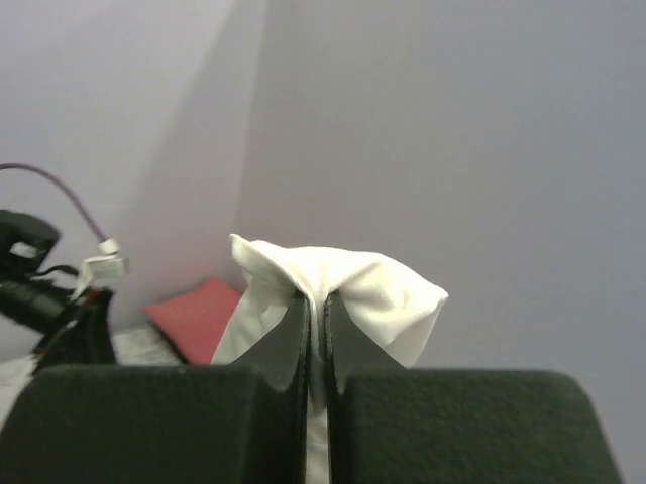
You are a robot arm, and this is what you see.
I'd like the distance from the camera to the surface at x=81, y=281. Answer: 20in
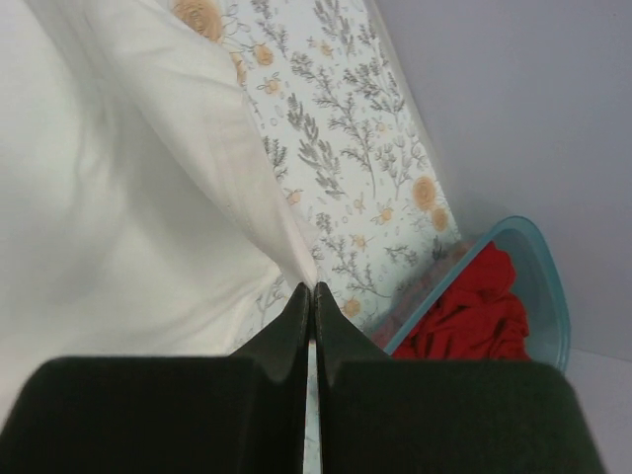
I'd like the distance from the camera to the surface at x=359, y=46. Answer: 16in
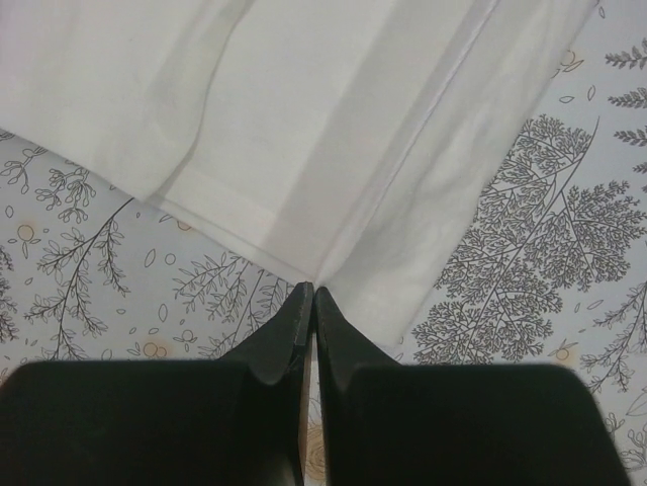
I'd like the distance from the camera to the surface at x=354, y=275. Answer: 8in
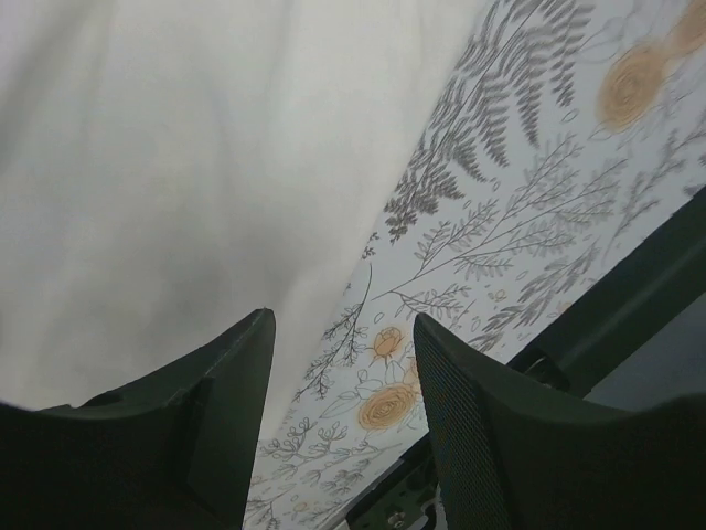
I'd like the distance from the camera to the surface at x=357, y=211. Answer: 7in
